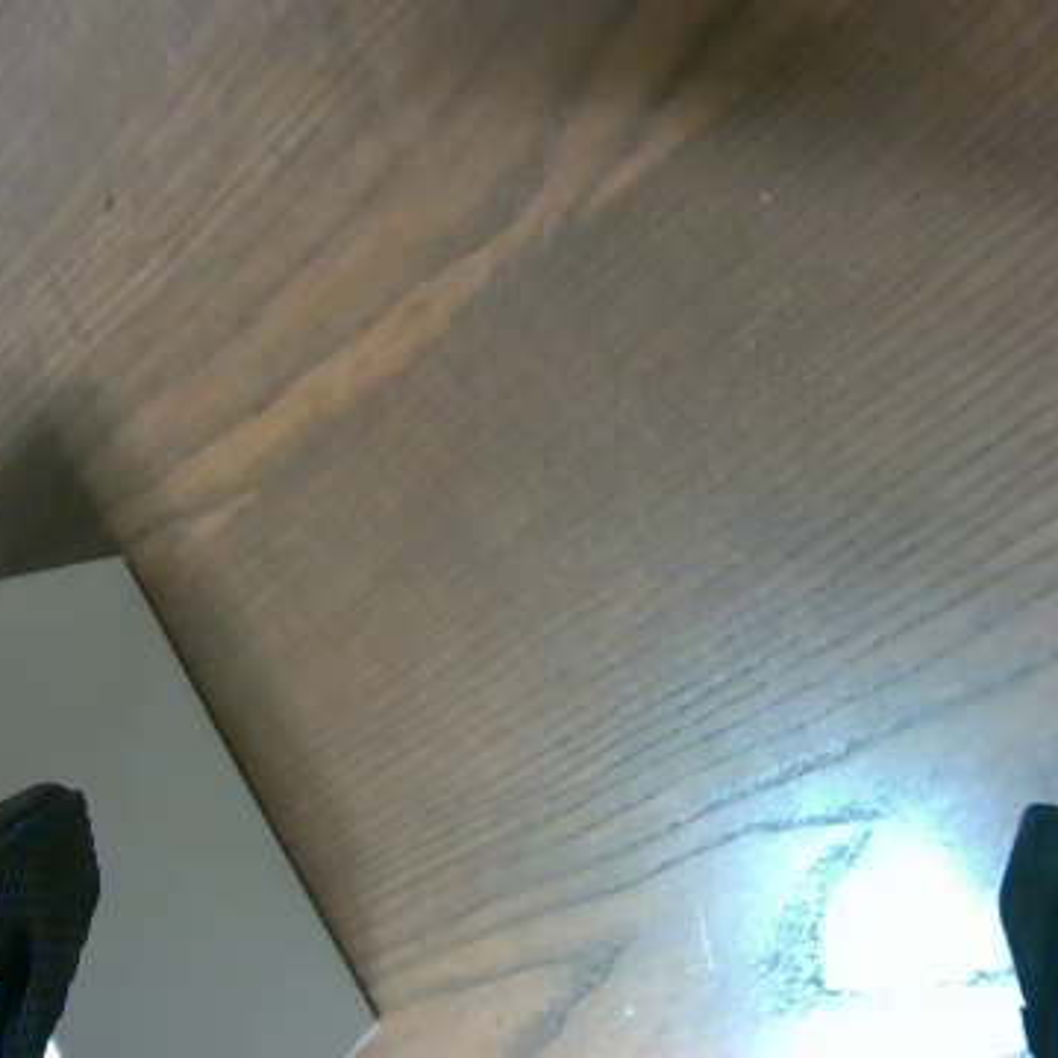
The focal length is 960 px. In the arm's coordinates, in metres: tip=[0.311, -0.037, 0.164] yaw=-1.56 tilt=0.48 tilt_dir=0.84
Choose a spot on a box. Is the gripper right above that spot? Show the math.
Box: at (19, 674)
Going straight down, the gripper lands at: (774, 586)
Offset right in the picture ≈ -0.208 m
Offset up in the picture ≈ -0.030 m
Picture right, in the arm's axes = (cos(yaw), sin(yaw)) = (cos(-1.56), sin(-1.56)) = (0.011, -1.000)
Picture up, in the arm's axes = (-sin(yaw), cos(yaw)) = (1.000, 0.011)
Move = offset right × picture right + offset up × picture up = -0.208 × (0.011, -1.000) + (-0.030) × (1.000, 0.011) = (-0.032, 0.208) m
Goal = tip + move = (0.311, -0.037) + (-0.032, 0.208) = (0.279, 0.171) m
Length of the move = √((-0.032)² + 0.208²) = 0.210 m
Lined up (within 0.02 m)? 0.210 ≥ 0.02, so no
